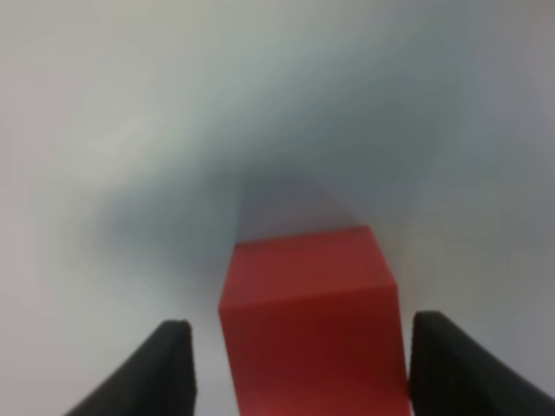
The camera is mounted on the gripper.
What's the depth to the surface at <123, 335>? Roughly is fine.
108 millimetres
What's the camera's distance to the surface at <490, 69>? Roughly is fine.
154 millimetres
Estimate how far from the lens the surface at <376, 385> is. Roughly is fine.
126 millimetres
how far the surface at <64, 159> from the surface at <444, 143>
Roughly is fine.
111 millimetres
What's the depth of the surface at <54, 224> in this frame? Roughly is fine.
156 millimetres
Give an estimate of the distance between the surface at <123, 335> and the surface at <376, 385>. Roughly is fine.
60 millimetres
